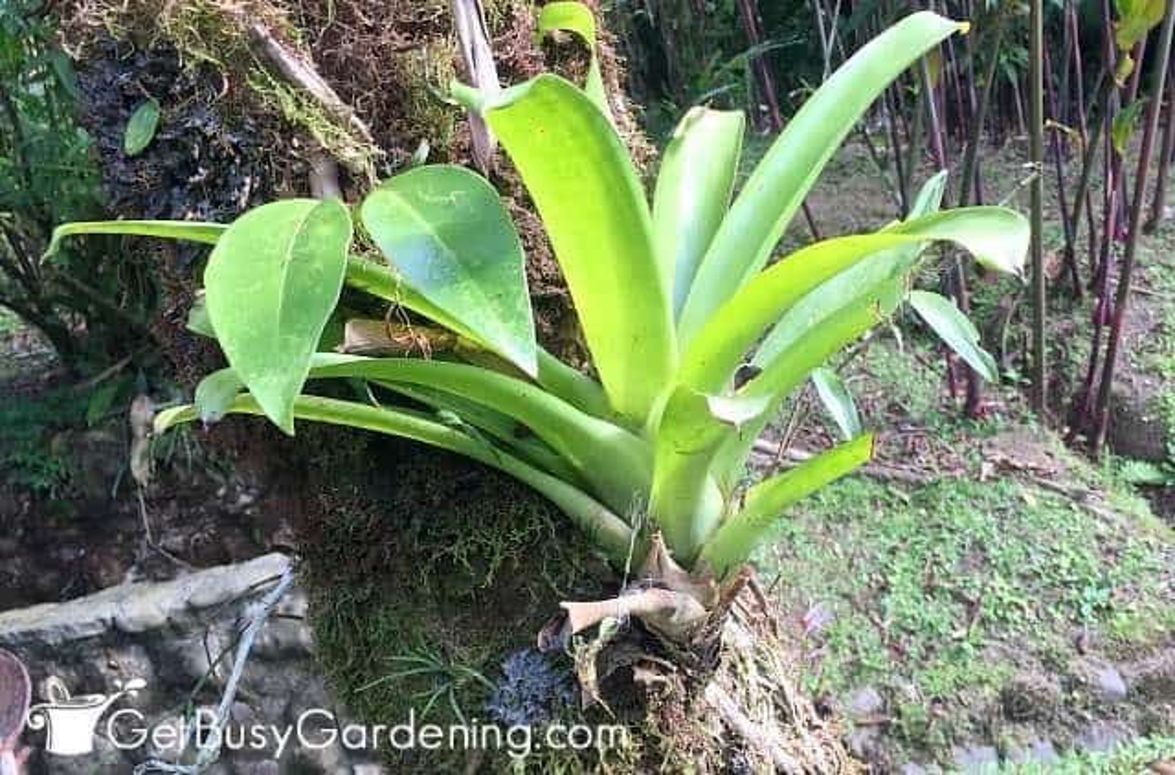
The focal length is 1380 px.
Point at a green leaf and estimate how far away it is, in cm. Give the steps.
Location: (445, 439)
Endpoints: (158, 414), (628, 527)
Size in pixels = √((628 − 158)² + (527 − 414)²) = 483 px
Actual size ≈ 26.0 cm
Depth = focal length × actual size ÷ size in pixels = 1380 × 26.0 ÷ 483 = 74.3 cm
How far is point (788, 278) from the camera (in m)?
0.662
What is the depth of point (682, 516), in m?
0.746
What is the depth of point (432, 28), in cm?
79.4
